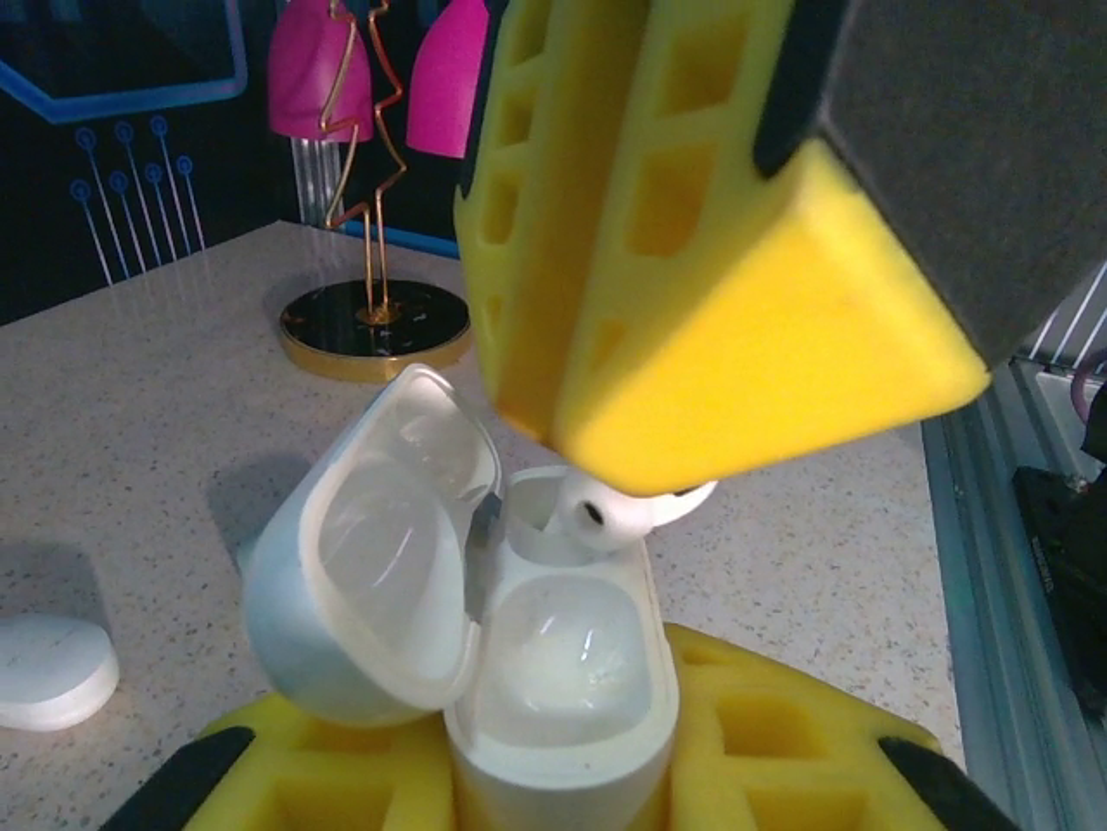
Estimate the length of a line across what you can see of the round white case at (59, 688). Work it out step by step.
Real span ≈ 4.4 cm
Edge pixels: (59, 617), (59, 729)
Span in the image = 729 - 617 = 112 px
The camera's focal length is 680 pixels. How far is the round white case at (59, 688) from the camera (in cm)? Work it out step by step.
Distance from the camera = focal length · real span / span in the image = 680 · 4.4 / 112 = 26.7 cm
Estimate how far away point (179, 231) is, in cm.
67.0
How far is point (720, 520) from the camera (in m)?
0.406
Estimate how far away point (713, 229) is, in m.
0.052
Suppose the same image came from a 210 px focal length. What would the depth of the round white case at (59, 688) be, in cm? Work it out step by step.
Distance from the camera = focal length · real span / span in the image = 210 · 4.4 / 112 = 8.3 cm
